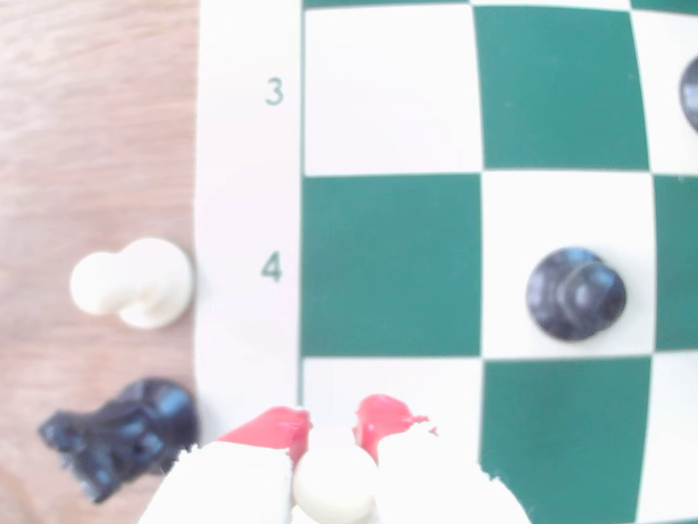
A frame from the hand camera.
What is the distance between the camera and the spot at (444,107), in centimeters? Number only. 14.5
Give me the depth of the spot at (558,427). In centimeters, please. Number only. 13.8
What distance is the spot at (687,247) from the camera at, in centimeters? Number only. 13.6
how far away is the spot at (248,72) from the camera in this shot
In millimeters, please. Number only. 151
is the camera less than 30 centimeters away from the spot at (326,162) Yes.
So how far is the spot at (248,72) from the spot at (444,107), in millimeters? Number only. 42
